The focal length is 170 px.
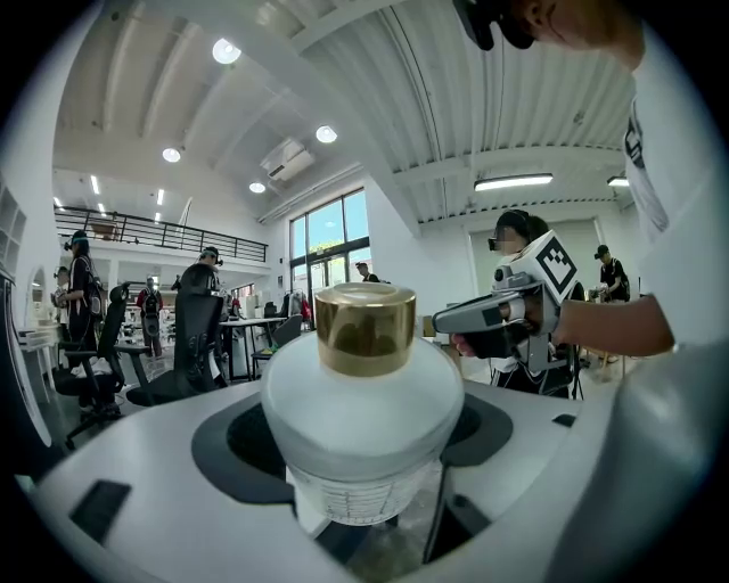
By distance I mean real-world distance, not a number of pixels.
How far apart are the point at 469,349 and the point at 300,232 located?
6.134 m

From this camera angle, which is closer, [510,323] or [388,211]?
[510,323]

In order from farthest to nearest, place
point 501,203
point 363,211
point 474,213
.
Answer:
1. point 363,211
2. point 474,213
3. point 501,203

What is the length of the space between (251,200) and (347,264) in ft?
14.129

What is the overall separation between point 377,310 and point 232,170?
256.49 inches

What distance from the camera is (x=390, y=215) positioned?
399.1 centimetres

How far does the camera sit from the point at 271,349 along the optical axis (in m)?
1.585

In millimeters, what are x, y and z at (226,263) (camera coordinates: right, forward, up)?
(-4246, 4527, 892)

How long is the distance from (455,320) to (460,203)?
3.539 metres

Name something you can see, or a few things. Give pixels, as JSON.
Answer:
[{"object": "gold cap", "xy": [365, 329]}]

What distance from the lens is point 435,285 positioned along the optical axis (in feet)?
11.722

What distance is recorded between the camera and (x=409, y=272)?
3.813m

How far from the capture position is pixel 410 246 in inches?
149.73

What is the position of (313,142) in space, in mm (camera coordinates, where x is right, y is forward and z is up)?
(-1228, 3500, 3840)

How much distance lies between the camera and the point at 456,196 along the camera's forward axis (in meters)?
2.522

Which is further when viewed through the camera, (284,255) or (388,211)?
(284,255)

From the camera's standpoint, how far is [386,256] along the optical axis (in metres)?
4.045

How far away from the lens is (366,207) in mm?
4262
